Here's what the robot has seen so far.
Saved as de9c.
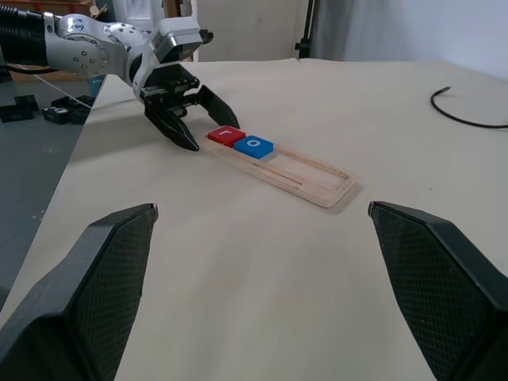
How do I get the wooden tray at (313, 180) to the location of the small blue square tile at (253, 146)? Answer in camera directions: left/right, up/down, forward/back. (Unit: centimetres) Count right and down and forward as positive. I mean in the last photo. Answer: (-5.6, -3.7, 3.9)
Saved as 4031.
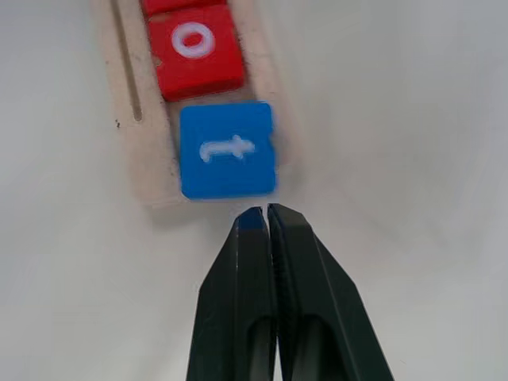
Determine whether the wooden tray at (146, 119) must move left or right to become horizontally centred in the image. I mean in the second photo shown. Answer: right
